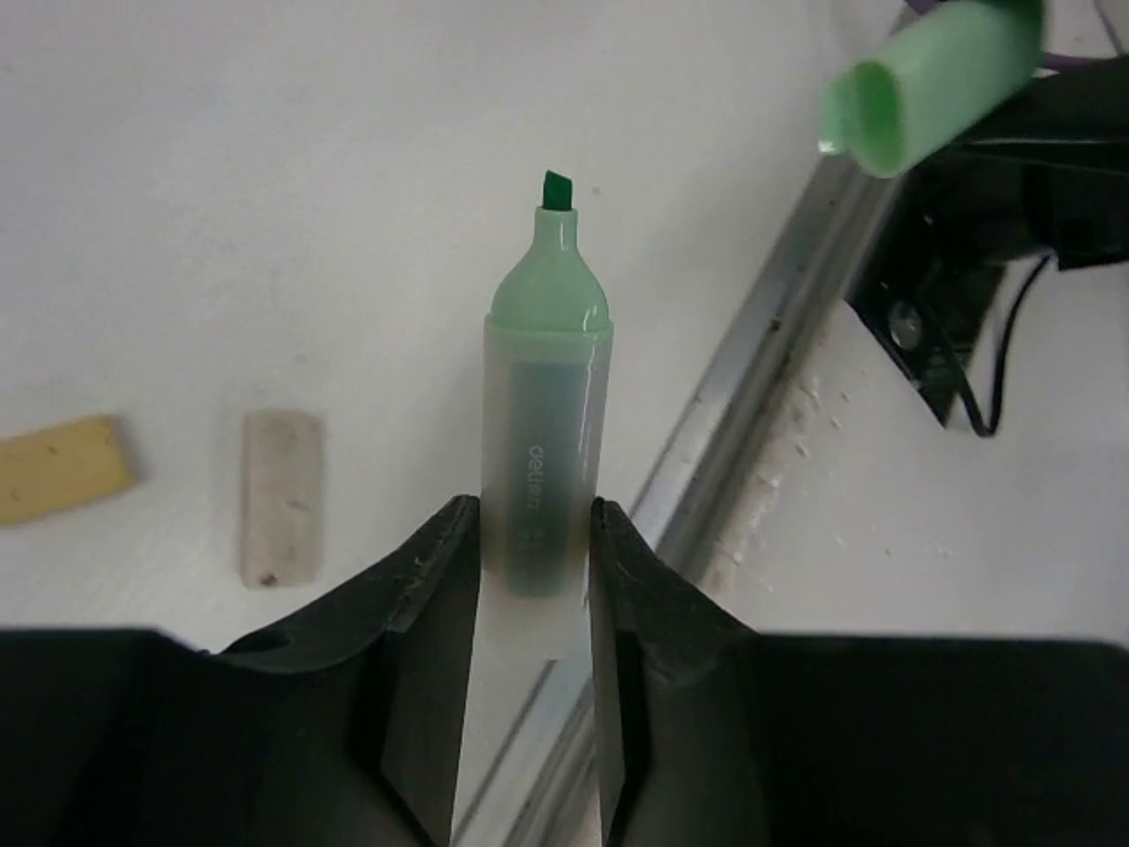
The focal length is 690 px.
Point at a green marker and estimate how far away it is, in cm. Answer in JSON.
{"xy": [547, 322], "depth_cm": 12.2}
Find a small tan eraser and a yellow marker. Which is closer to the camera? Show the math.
Small tan eraser: pixel (284, 466), depth: about 21.2 cm
Yellow marker: pixel (57, 468), depth: about 18.1 cm
Depths: 18.1 < 21.2
Answer: yellow marker
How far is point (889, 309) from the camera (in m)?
0.390
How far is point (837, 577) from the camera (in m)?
0.370
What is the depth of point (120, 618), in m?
0.198
